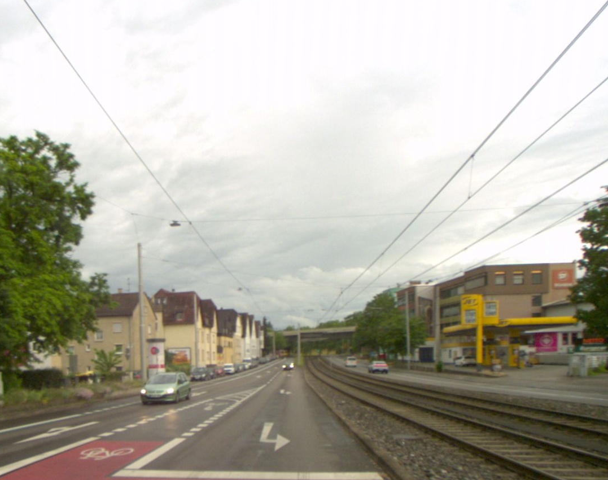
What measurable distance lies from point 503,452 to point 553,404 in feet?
33.5

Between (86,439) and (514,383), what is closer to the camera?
(86,439)

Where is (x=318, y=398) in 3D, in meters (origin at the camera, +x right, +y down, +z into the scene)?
(0.61, 6.93, 22.96)

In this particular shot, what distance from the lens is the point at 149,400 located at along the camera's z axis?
22052 mm

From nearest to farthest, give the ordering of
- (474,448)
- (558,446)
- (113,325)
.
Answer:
(474,448)
(558,446)
(113,325)

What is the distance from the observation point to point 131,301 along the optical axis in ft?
204

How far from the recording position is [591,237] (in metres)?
33.9

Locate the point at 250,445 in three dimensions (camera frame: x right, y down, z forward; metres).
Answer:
(-1.03, 4.14, 10.14)

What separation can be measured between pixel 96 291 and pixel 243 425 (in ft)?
66.0

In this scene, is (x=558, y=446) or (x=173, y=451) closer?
(x=173, y=451)

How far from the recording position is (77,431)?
12.8 meters

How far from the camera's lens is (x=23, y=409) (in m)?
17.3

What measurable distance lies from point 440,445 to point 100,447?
24.4 ft

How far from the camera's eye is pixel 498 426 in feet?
49.1

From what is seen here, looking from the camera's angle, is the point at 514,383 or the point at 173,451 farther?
the point at 514,383

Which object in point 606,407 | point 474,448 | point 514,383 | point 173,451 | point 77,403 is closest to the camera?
point 173,451

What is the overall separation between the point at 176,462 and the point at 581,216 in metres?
30.4

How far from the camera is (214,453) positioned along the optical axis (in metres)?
9.12

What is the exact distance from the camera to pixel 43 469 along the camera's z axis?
752cm

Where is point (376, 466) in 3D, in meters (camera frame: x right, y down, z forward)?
(1.13, 3.49, 8.04)

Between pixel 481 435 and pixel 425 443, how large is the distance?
275cm

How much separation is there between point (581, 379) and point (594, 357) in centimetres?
1620

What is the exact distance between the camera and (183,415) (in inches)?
613
